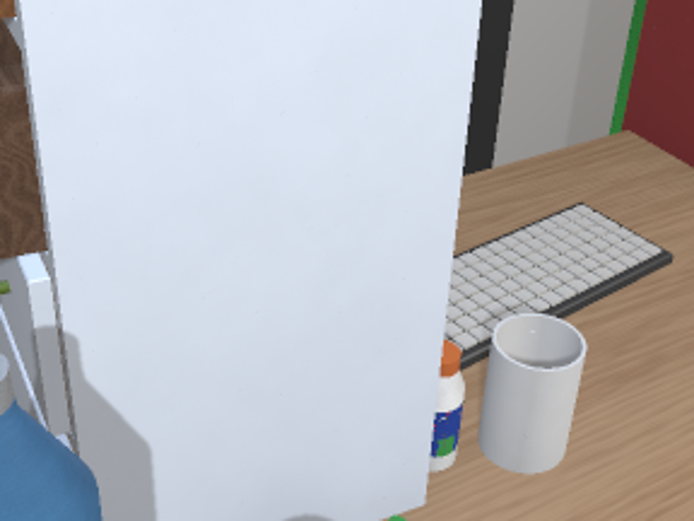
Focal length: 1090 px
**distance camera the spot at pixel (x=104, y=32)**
0.522 meters

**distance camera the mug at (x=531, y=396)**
0.811 meters

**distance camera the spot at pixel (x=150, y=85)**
0.546 meters

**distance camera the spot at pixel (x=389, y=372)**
0.729 meters

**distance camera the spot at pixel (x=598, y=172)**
1.280 meters

